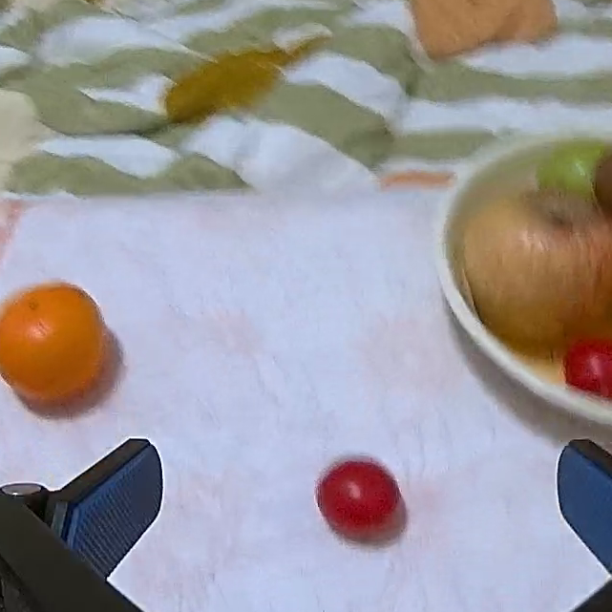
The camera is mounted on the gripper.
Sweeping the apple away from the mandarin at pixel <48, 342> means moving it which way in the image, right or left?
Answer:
right
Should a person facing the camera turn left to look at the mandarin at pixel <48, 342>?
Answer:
no
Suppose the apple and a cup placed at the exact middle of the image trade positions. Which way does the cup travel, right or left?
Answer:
right
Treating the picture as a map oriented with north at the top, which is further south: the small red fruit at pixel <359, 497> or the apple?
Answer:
the small red fruit
